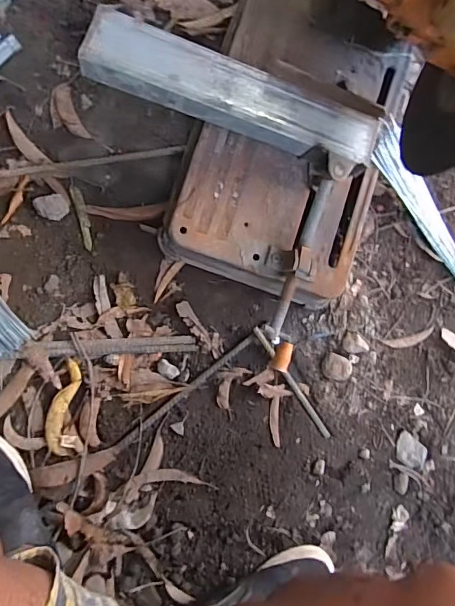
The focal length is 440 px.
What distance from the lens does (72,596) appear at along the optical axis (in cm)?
44.6

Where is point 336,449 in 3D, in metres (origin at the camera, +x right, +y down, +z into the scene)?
(0.172, 0.232, 0.684)

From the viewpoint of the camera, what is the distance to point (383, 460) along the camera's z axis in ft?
2.25

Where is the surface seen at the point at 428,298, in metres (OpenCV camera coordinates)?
(0.335, -0.007, 0.723)

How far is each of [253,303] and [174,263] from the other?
0.452 ft

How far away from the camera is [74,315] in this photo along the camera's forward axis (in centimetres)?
64.6

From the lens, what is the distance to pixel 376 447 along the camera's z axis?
689mm

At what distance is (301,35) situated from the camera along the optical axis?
636 millimetres

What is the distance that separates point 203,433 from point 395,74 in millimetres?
615

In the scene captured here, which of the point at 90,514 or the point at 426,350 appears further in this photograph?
the point at 426,350

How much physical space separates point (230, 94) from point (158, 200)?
0.19 meters

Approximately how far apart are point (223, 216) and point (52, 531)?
19.44 inches

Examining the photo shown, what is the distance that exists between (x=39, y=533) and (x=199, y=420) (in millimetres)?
250

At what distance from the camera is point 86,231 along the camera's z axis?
0.66 meters

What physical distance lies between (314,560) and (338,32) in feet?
2.51

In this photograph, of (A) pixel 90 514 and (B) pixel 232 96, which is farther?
(A) pixel 90 514

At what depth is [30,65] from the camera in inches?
26.41

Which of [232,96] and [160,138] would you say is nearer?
[232,96]

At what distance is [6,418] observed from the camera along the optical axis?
61.3 cm

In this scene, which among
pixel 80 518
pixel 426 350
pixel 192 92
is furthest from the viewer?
pixel 426 350

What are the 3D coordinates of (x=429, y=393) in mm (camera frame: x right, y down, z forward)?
(331, 149, 708)

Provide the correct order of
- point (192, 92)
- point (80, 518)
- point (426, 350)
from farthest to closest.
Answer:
point (426, 350) → point (80, 518) → point (192, 92)

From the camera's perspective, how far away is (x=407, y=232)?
72.6 cm
